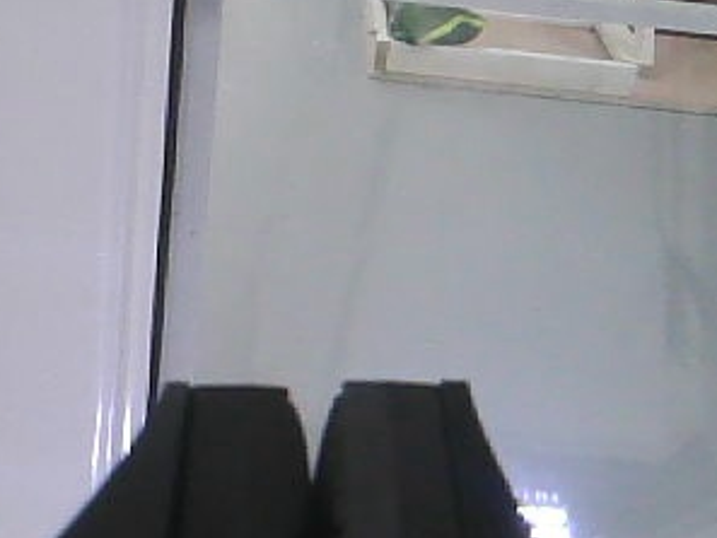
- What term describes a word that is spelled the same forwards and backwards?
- Such a word is called a palindrome.
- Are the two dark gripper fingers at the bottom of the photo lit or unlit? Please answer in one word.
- Unlit
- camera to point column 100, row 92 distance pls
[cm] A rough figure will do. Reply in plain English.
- The camera is 49 centimeters from point column 100, row 92.
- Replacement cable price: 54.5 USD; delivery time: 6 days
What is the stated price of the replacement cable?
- The stated price of the replacement cable is 54.5 USD.
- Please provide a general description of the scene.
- Two dark gripper fingers extend from the bottom edge over a broad, pale grey surface with faint streaks and a bright reflection. A dark line runs down the left side beside a glossy whitish panel. At the top, part of a green object appears behind a pale frame-like structure.
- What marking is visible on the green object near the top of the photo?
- The green object bears a curved yellow-green stripe.
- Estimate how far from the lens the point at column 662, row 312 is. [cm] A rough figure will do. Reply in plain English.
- It's roughly 58 centimeters from the lens.
